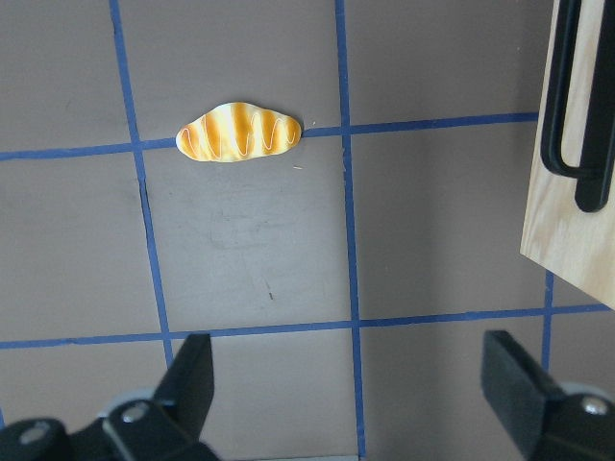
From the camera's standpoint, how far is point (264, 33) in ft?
1.588

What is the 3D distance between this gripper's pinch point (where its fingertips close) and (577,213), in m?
0.219

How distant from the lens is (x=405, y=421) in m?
0.598

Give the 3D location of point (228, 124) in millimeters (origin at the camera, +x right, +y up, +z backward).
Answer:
(-92, 111, -476)

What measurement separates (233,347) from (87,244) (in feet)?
0.715

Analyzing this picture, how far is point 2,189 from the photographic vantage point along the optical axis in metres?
0.525

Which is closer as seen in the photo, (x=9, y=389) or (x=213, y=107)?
(x=213, y=107)

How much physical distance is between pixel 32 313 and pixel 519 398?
607 millimetres

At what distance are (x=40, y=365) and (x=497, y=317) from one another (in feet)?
1.925

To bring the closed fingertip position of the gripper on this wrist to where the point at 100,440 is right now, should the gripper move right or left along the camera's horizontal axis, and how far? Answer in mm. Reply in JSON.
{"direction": "left", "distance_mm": 57}

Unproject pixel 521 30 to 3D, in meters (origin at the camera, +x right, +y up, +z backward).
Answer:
(0.222, 0.215, -0.483)

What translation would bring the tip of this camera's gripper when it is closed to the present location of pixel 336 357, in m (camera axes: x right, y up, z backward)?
(0.016, -0.126, -0.417)

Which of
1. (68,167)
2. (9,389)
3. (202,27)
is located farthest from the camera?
(9,389)

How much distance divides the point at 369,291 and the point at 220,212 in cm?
20.4

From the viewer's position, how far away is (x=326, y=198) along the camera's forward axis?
527 mm

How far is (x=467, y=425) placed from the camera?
0.599 meters

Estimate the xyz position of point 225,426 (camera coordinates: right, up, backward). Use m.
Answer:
(-0.120, -0.265, -0.600)

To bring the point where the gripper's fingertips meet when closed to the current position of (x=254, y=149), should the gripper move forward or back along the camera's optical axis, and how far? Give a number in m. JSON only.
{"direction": "forward", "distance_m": 0.327}

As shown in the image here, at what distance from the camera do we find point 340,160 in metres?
0.516

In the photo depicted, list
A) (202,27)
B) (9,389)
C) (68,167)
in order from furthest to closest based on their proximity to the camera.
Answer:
(9,389) → (68,167) → (202,27)

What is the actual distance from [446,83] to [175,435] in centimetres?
48.7

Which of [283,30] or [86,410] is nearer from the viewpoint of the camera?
[283,30]

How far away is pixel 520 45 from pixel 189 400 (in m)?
0.511

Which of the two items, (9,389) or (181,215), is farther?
(9,389)

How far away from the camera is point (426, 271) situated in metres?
0.548

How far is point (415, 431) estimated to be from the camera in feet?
1.973

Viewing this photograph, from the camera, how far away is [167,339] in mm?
570
